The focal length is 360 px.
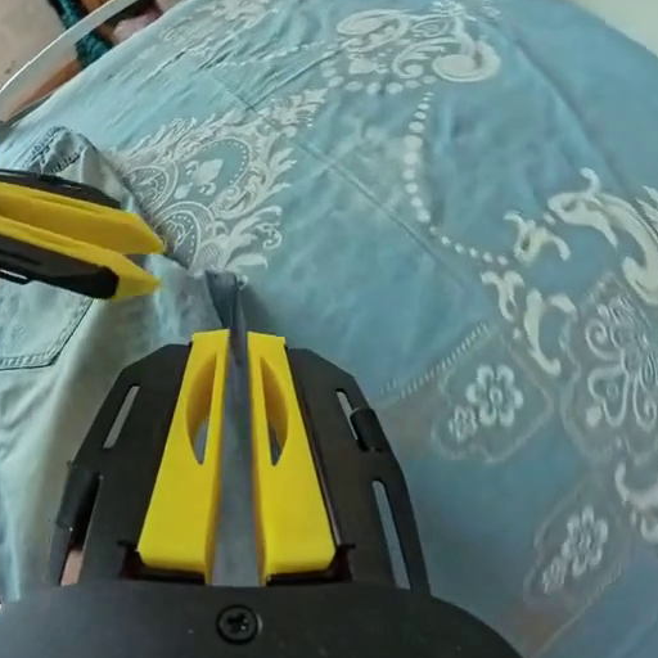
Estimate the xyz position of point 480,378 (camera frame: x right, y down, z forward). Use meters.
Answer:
(0.134, 0.041, 0.308)

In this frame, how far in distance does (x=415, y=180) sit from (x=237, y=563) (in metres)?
0.42

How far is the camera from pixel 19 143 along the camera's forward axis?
65.8 cm

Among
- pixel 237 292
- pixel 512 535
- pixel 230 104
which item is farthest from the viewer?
pixel 230 104

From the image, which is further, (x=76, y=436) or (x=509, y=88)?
(x=509, y=88)

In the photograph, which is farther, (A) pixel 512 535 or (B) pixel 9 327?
(B) pixel 9 327

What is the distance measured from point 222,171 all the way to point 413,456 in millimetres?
415

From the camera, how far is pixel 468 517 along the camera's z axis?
267 mm

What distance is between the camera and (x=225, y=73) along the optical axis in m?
0.56

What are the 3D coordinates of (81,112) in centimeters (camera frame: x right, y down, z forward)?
(-56.0, -54.3, 64.0)

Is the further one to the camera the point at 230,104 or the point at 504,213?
the point at 230,104

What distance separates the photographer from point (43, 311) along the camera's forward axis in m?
0.40

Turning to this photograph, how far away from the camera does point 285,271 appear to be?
0.38 metres

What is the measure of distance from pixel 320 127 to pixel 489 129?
221mm

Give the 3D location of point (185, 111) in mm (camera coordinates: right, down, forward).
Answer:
(-230, -387, 531)

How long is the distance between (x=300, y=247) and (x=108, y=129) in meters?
0.54

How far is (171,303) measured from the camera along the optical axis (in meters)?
0.35

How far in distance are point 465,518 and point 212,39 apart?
0.95m

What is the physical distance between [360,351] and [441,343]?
74mm

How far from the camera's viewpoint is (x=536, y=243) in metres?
0.35

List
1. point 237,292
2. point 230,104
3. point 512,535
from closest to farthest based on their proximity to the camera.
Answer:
point 512,535 → point 237,292 → point 230,104

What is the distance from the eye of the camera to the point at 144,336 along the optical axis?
35.2 centimetres

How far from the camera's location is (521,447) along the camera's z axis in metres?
0.28
